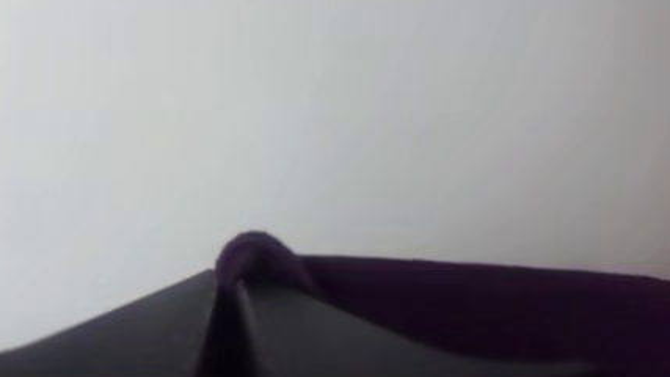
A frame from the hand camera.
Do you think the point at [531, 44] or the point at [156, 170] is closer to the camera? Tell me briefly.
Answer: The point at [156, 170].
Looking at this photo, would you say the point at [491, 80] is nearer to the camera than the point at [110, 29]? Yes or no?
Answer: No
Under 30 inches from the camera, the point at [24, 41]? Yes or no?
Answer: Yes
Guess how far the point at [272, 24] is from the lens. Tell me briefly.
Answer: Roughly 15.3 inches from the viewpoint.
Would the point at [206, 16] be more than 20 inches from the camera in this shot? Yes or no?
Answer: No
